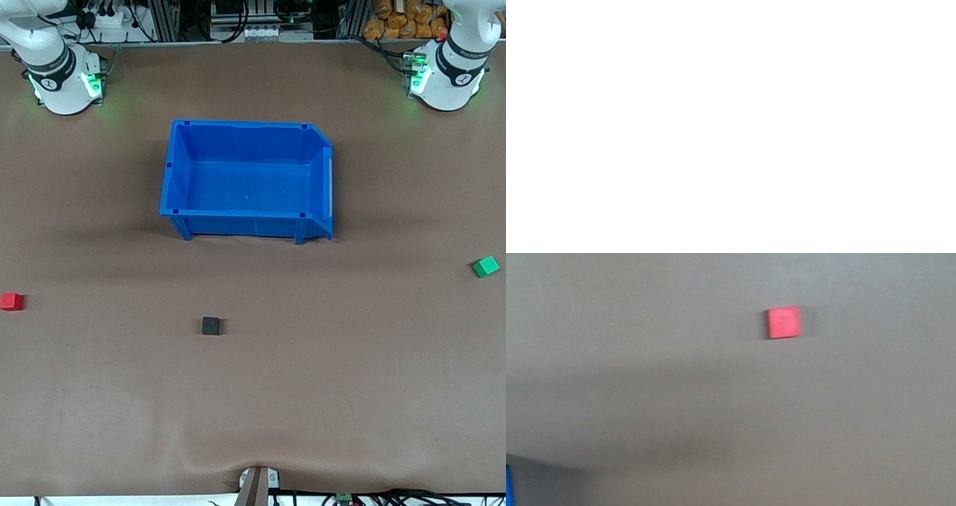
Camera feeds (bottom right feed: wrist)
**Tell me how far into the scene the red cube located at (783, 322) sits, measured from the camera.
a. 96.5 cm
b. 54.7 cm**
b

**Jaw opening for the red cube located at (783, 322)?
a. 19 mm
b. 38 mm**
b

